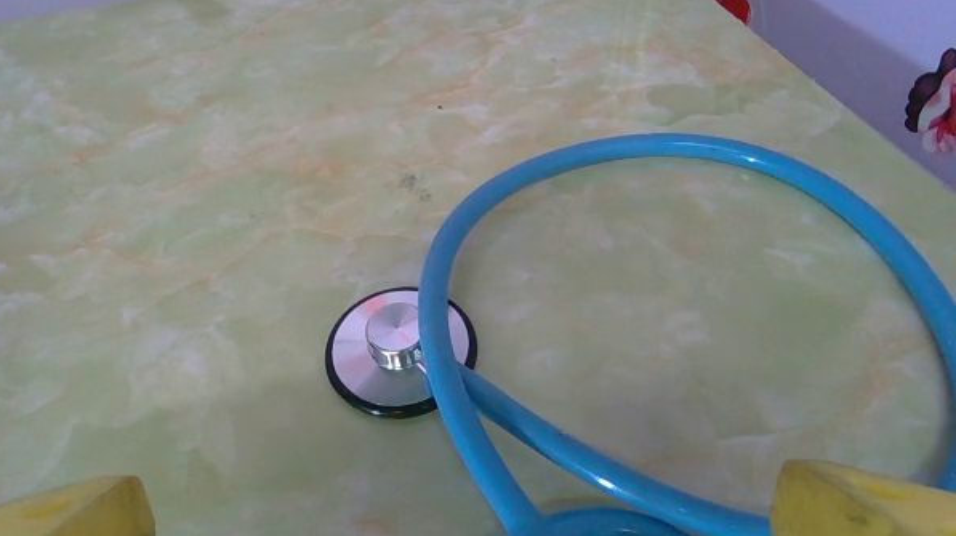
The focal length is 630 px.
Determine whether the gripper is lined up with the blue stethoscope near (606, 474) to a tolerance of 3.6 centimetres. Answer yes or no.

No

remaining TCP advance to the blue stethoscope near (606, 474), in centimetres?

4.4 centimetres

